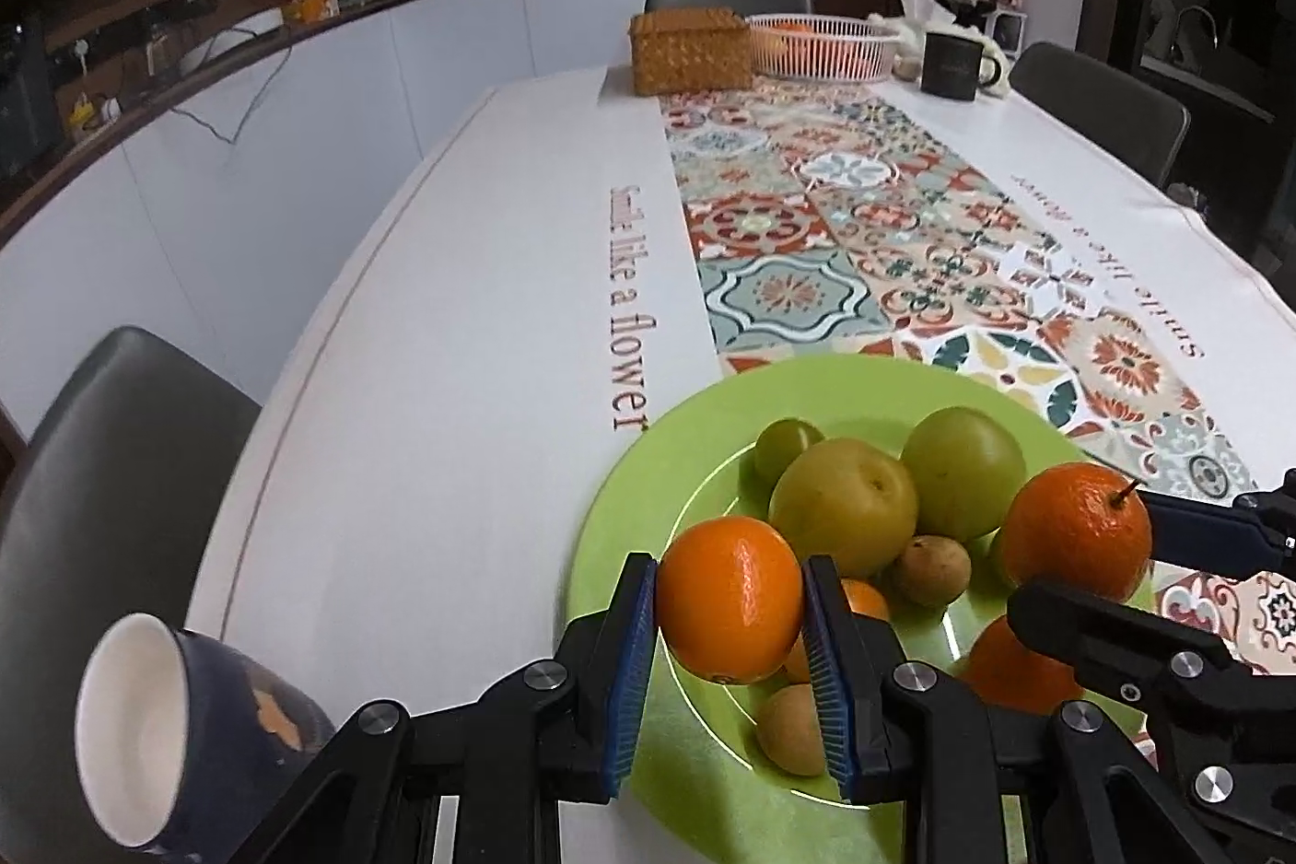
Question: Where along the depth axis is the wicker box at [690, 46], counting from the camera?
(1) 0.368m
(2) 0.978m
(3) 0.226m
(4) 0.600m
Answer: 4

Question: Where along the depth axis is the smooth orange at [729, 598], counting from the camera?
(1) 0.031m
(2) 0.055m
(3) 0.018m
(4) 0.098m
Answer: 4

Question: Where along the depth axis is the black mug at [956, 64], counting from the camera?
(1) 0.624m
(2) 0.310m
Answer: 1

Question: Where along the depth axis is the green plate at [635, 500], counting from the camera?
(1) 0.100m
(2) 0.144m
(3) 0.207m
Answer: 3

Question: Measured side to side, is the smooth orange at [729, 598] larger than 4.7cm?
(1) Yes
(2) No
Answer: 2

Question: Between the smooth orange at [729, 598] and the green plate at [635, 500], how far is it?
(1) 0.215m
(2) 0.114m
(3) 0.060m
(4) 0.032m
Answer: 2

